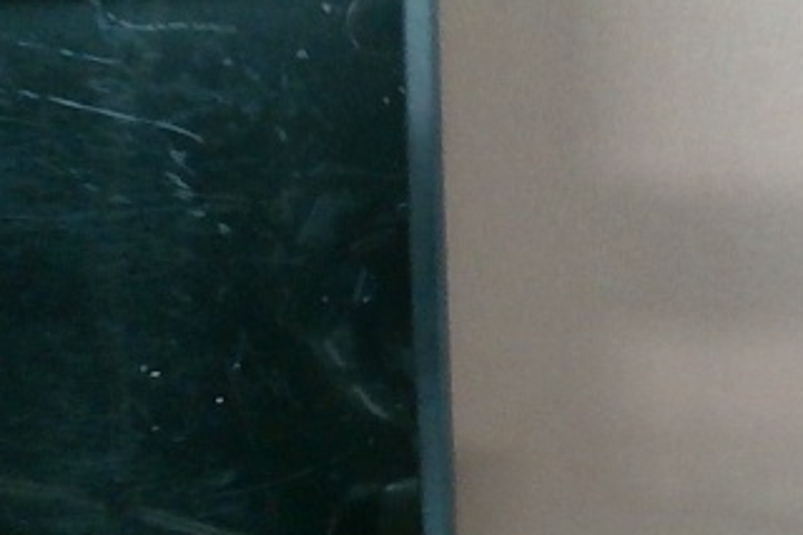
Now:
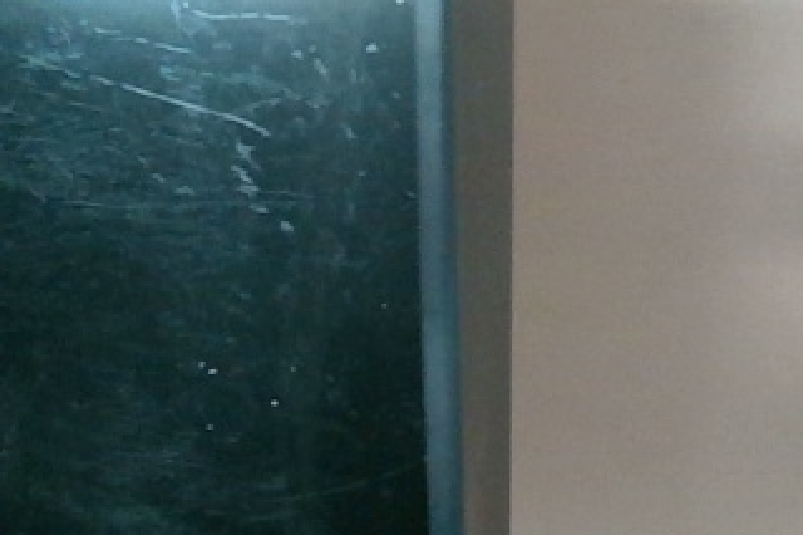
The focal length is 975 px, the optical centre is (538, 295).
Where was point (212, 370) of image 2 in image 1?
moved
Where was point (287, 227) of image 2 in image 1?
moved
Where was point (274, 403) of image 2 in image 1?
moved
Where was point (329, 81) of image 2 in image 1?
moved
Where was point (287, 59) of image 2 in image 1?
moved
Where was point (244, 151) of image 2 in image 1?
moved
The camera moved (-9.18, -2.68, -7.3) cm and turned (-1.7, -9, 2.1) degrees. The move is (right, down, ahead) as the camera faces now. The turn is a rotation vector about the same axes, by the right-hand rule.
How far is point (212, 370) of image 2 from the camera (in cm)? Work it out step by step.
Match in image 1: it moved, so can't triangulate
Estimated depth: about 22.8 cm
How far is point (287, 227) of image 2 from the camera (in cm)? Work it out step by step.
Match in image 1: it moved, so can't triangulate
Estimated depth: about 21.7 cm
